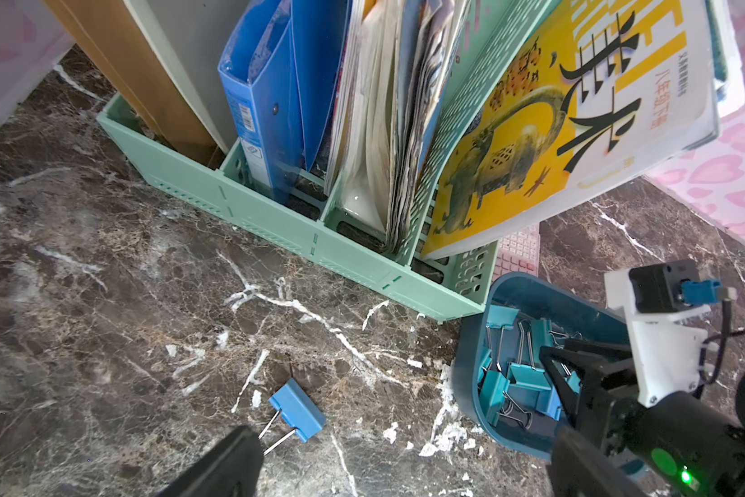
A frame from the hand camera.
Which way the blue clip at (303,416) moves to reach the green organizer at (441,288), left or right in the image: right.
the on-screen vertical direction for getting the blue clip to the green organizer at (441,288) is up
